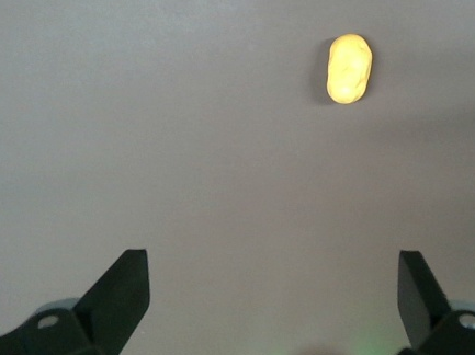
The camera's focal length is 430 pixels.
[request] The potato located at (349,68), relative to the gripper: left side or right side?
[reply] right
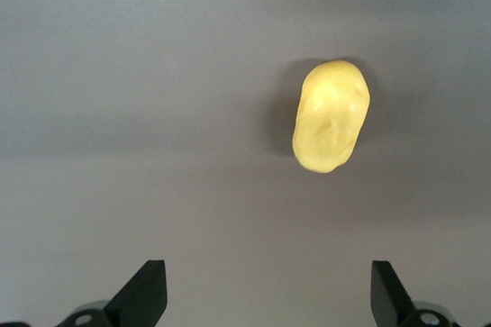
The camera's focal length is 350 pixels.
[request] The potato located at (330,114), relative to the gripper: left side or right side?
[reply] right
